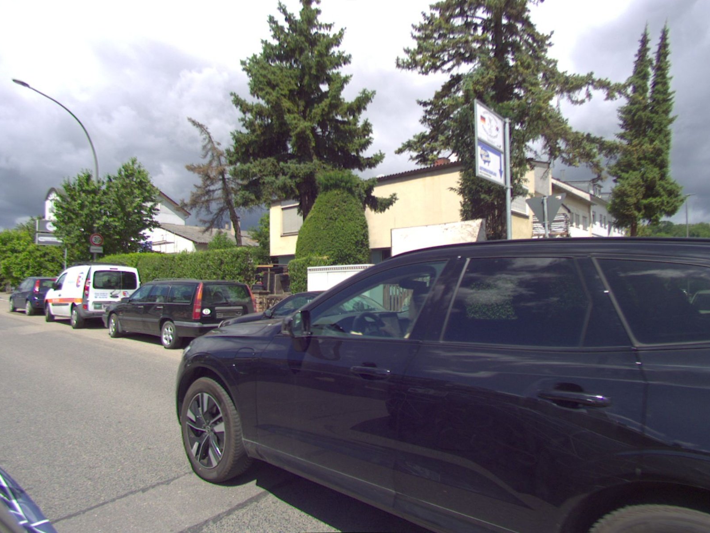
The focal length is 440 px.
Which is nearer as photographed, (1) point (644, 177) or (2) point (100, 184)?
(1) point (644, 177)

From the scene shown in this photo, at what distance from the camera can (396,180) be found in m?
21.5

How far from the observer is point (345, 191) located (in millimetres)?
12404

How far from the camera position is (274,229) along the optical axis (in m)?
27.7

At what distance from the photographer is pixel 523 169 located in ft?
32.5

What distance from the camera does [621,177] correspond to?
1914 centimetres

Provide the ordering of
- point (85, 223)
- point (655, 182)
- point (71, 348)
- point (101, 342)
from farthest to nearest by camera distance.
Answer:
point (85, 223)
point (655, 182)
point (101, 342)
point (71, 348)

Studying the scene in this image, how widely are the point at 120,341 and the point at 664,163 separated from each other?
2045 centimetres

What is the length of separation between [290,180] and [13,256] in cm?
3045

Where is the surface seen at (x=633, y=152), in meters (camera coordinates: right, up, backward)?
(7.98, 3.18, -12.67)

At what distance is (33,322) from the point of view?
14650mm

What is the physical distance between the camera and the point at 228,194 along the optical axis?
17595 mm

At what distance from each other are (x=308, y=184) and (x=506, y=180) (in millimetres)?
8704

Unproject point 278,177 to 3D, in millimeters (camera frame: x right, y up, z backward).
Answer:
(-2683, 3075, -15610)

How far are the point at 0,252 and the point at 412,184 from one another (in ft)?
105

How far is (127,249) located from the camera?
23.5 metres

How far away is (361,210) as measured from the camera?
495 inches

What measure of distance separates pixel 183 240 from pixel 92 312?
26132mm

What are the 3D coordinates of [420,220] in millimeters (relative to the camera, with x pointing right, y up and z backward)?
(3013, 2093, -20445)

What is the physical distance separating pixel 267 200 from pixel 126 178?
11551 millimetres

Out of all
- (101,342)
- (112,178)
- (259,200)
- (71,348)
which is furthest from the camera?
(112,178)

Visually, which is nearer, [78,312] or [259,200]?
[78,312]

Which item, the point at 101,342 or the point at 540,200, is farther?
the point at 101,342
